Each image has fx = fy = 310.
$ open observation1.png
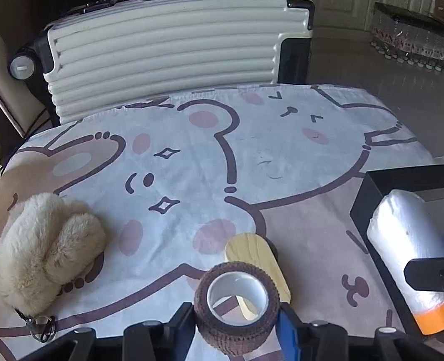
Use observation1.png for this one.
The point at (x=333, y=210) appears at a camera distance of 36 cm.
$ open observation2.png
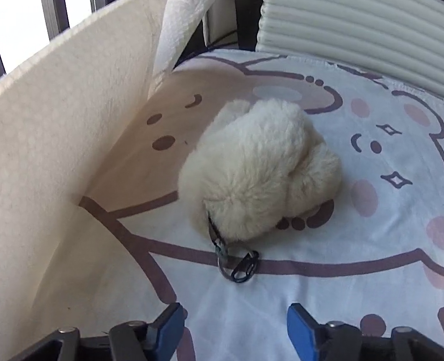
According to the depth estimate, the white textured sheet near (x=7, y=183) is 15 cm from the camera.
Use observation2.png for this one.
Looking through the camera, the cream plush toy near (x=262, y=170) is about 21 cm away.
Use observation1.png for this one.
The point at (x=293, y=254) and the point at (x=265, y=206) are 7 cm apart.
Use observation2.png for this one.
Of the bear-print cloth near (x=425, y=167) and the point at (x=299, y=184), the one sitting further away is the bear-print cloth near (x=425, y=167).
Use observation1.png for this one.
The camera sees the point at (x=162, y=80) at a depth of 54 cm.
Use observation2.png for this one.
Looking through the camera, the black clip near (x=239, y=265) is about 23 cm away.
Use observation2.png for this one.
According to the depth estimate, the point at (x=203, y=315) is 20 cm from the camera.
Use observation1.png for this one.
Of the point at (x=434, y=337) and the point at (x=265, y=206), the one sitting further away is the point at (x=265, y=206).
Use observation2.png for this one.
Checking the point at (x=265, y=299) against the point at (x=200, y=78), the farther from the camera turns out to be the point at (x=200, y=78).
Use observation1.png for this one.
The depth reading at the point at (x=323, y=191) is 38 cm.
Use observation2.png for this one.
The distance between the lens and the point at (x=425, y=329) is 19 cm.
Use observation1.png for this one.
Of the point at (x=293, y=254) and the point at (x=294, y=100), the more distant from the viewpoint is the point at (x=294, y=100).
